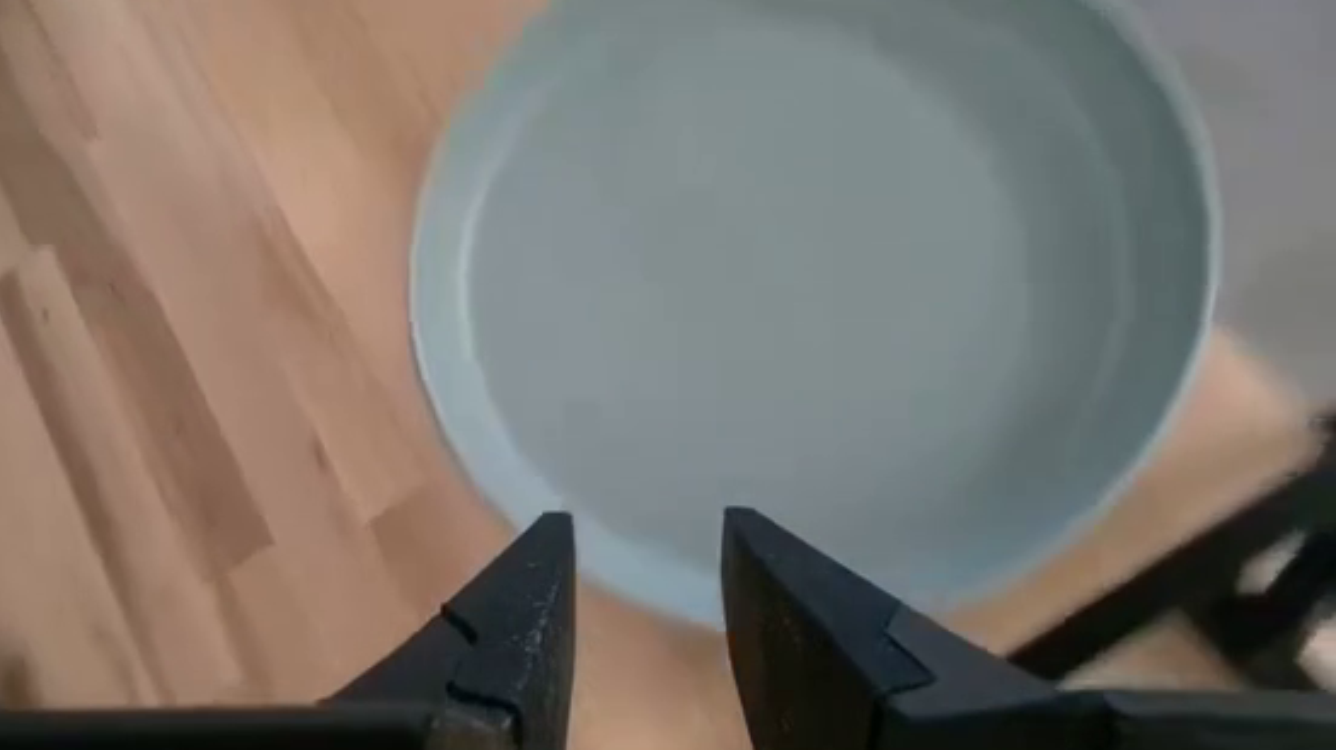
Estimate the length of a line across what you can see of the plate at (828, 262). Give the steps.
Physical span ≈ 18.8 cm
Edge pixels: (410, 301), (1211, 301)
Span in pixels = 1211 - 410 = 801 px
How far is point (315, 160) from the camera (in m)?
0.26
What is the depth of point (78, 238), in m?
0.45
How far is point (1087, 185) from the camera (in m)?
0.19
